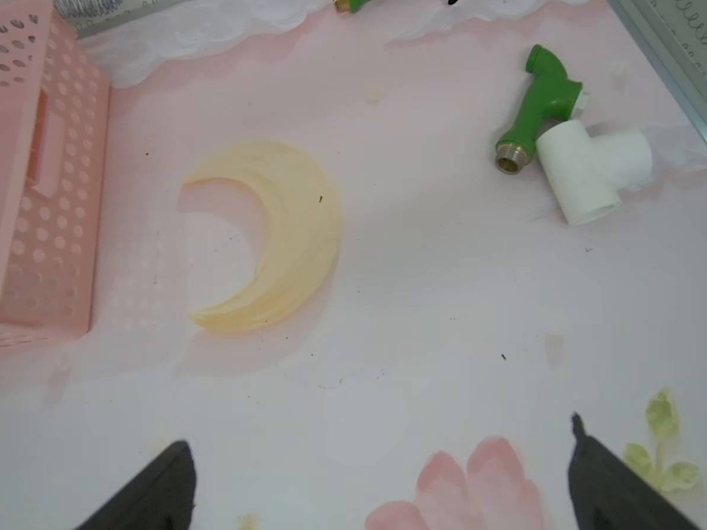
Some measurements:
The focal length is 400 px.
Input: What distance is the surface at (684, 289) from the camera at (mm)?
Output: 256 mm
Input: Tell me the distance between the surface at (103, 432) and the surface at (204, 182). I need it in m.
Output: 0.190 m
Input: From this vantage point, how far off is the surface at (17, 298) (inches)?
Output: 10.4 in
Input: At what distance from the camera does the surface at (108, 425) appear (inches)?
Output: 11.9 in
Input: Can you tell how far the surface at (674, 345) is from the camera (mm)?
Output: 248 mm
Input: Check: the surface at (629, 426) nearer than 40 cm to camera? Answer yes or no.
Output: yes
